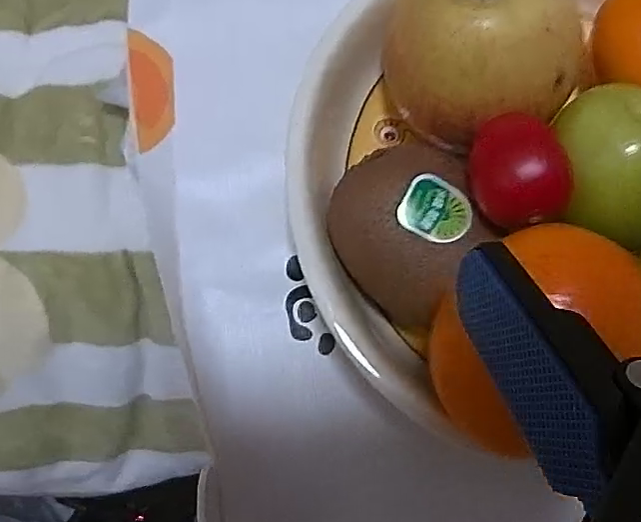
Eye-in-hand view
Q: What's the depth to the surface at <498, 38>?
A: It's about 16.6 centimetres away.
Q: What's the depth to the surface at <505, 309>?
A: It's about 10.5 centimetres away.
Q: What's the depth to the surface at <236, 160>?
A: It's about 22.4 centimetres away.
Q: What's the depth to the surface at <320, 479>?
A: It's about 19.3 centimetres away.
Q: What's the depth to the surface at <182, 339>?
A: It's about 20.3 centimetres away.
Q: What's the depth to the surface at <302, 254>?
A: It's about 18.2 centimetres away.
